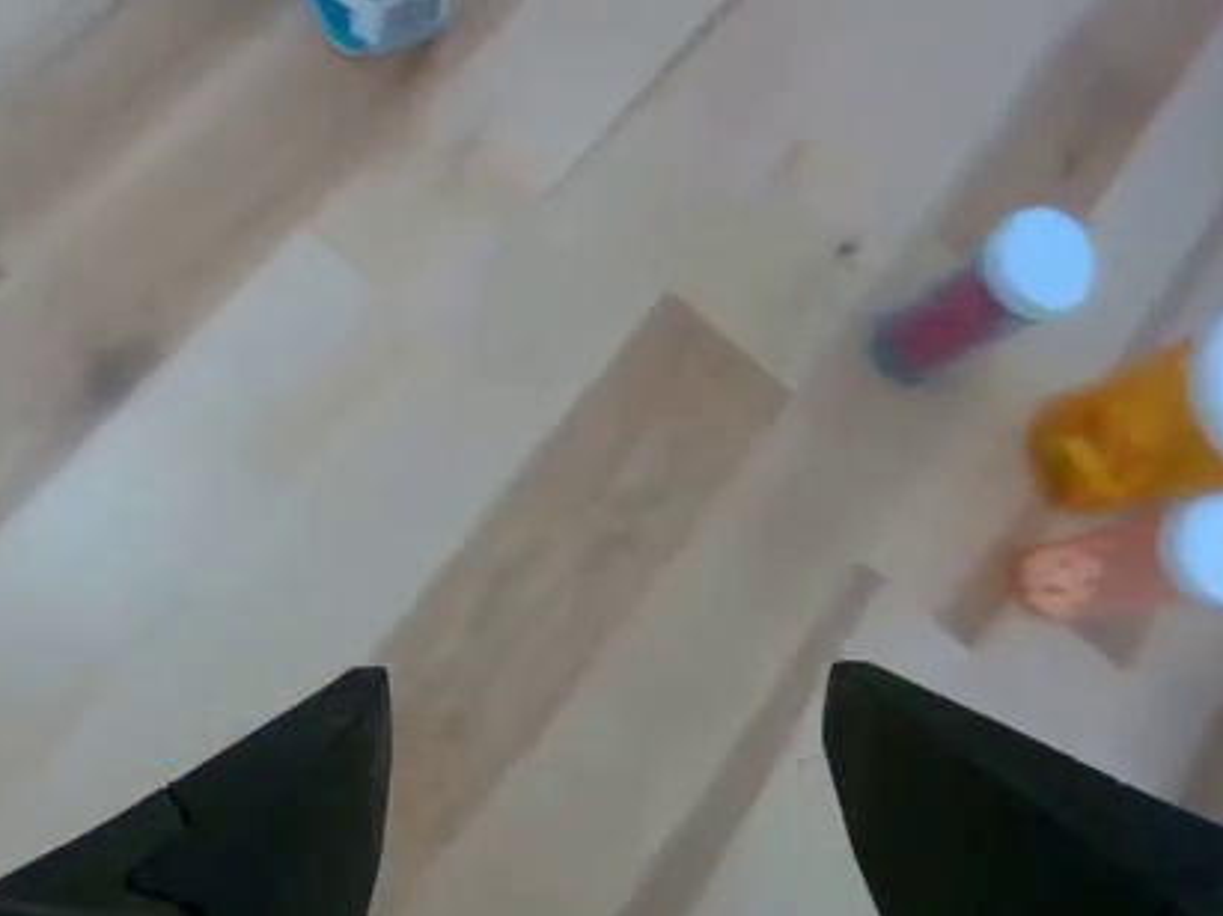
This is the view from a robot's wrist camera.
The white cap at (1037, 254) — how wide is it in reality in cm? Digits only.
Answer:
2.7
How far is the white cap at (1037, 254) from where the picture was taken in cm? Digits only.
Answer:
22.8
